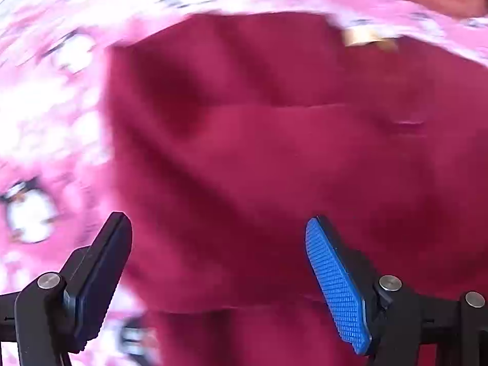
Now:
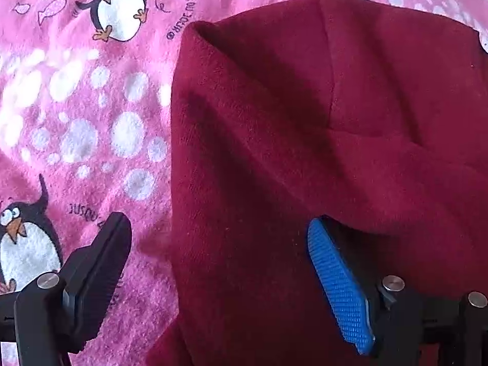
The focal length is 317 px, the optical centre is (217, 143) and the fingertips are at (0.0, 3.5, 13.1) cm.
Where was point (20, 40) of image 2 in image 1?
[3, 81]
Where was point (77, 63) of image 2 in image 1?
[49, 89]
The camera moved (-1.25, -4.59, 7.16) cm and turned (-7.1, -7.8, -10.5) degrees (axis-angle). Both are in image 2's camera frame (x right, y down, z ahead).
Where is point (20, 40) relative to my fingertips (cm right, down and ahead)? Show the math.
Match in image 1: (3, 81)
Lens distortion: too large to triangulate
Estimated depth ≈ 16.3 cm
Right of the camera ≈ -12.3 cm
Down from the camera ≈ -6.5 cm
From the fingertips = (right, down, depth) - fingertips = (-12.3, -6.5, 16.3) - (0.0, 3.5, 13.1) = (-12.3, -10.0, 3.2) cm
Is that point where the fingertips would close? no
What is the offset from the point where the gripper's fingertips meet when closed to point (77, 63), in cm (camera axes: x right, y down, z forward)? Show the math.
Match in image 1: (49, 89)
Lens distortion: too large to triangulate
Estimated depth ≈ 15.0 cm
Right of the camera ≈ -7.3 cm
Down from the camera ≈ -4.2 cm
From the fingertips = (right, down, depth) - fingertips = (-7.3, -4.2, 15.0) - (0.0, 3.5, 13.1) = (-7.3, -7.7, 1.9) cm
Is that point where the fingertips would close? no
